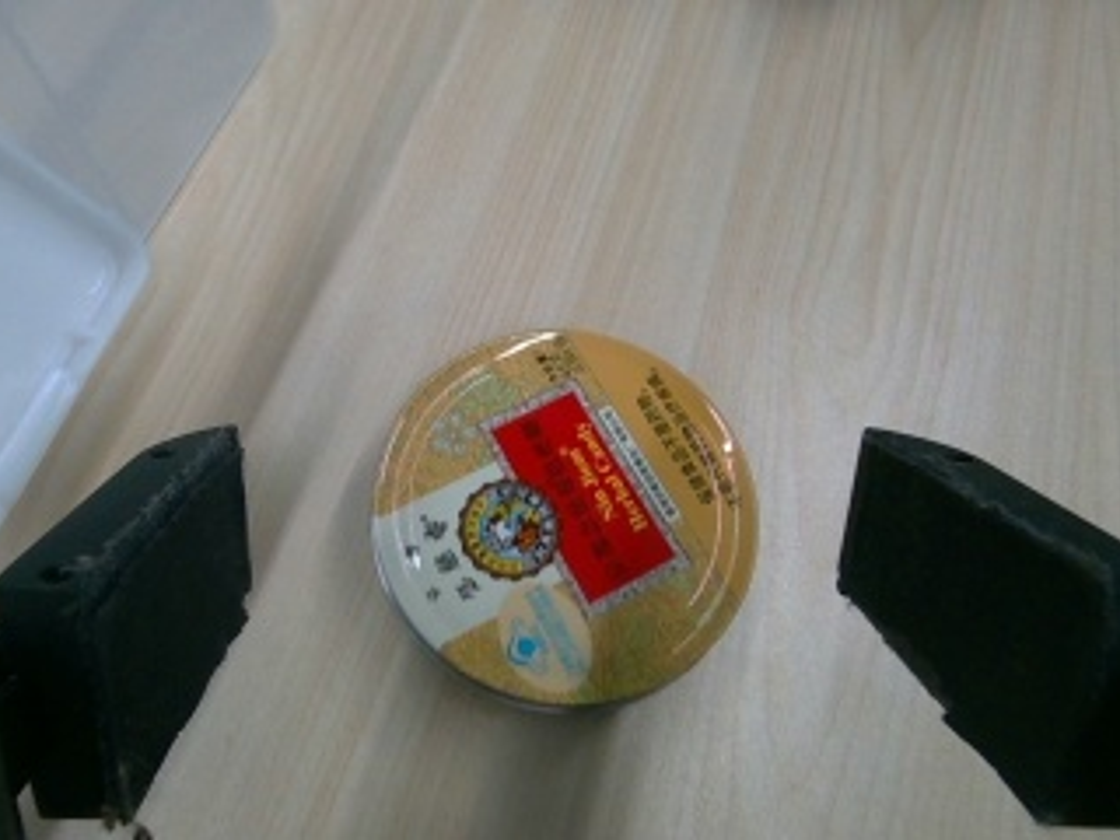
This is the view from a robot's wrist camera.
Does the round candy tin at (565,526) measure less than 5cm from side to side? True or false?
False

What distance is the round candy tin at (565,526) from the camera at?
Close to 13.6cm.

